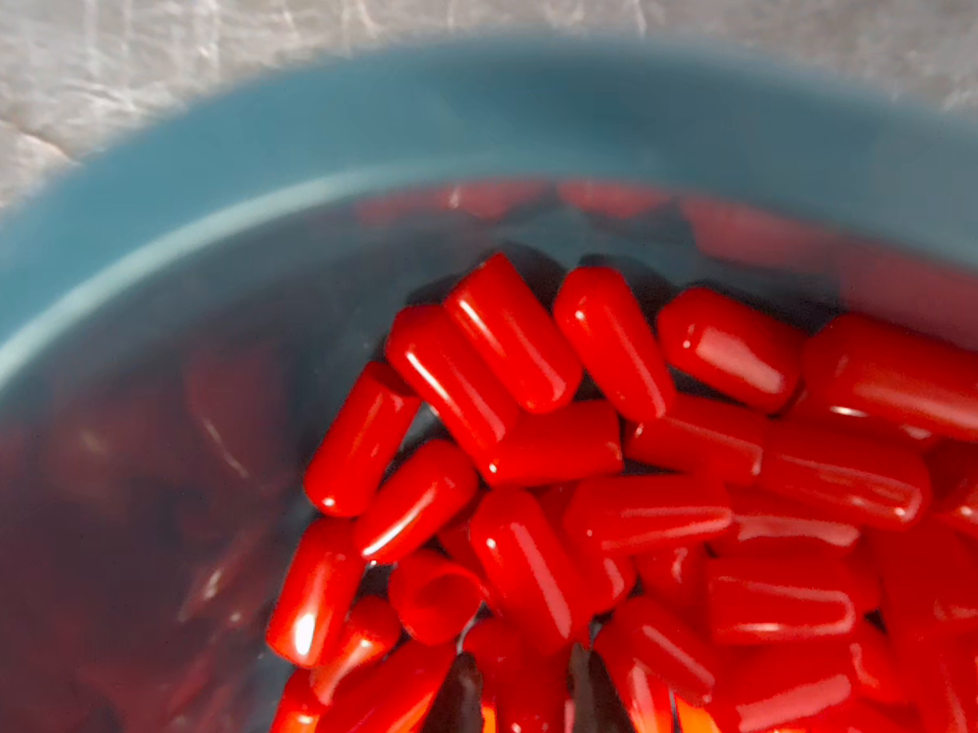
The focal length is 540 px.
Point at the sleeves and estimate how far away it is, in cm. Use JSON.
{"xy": [830, 379], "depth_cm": 7.5}
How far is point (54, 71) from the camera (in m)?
0.084
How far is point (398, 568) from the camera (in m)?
0.095
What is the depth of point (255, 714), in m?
0.104
